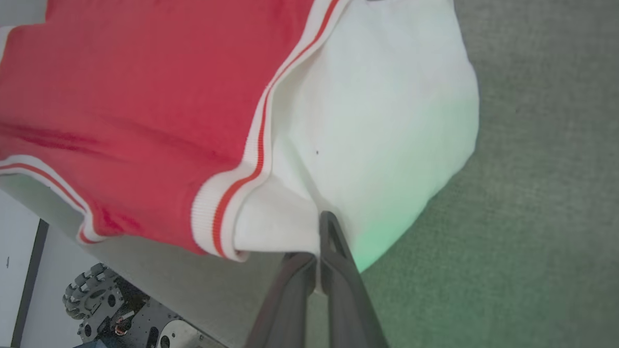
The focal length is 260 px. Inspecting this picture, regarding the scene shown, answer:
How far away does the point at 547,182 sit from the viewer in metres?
0.110

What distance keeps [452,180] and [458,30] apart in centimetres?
7.4

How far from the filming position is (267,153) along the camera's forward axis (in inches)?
5.87

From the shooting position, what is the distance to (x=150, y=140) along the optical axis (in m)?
0.184

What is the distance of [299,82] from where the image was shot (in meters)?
0.148

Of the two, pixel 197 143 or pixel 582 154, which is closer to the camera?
pixel 582 154

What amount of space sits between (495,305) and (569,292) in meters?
0.031

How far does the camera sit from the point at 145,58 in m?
0.195

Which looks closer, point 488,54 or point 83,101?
point 488,54

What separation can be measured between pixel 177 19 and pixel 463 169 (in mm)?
215

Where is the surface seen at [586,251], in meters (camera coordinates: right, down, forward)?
(0.120, 0.034, 0.103)

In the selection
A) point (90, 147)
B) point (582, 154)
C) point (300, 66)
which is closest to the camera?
point (582, 154)

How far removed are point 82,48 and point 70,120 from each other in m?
0.067

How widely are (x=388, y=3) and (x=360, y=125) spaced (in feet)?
0.218

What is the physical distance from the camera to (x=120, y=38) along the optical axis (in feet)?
0.681

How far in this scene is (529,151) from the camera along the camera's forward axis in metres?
0.113

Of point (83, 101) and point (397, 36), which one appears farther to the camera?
point (83, 101)

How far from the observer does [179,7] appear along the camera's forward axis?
0.612 feet

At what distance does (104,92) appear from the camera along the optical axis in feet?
0.681

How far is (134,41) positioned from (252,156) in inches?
5.90

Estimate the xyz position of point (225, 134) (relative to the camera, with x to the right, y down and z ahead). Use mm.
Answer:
(-55, -26, 166)

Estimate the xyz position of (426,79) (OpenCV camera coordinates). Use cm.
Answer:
(5.9, -4.8, 12.7)

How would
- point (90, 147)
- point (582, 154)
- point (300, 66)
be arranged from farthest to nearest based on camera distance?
1. point (90, 147)
2. point (300, 66)
3. point (582, 154)
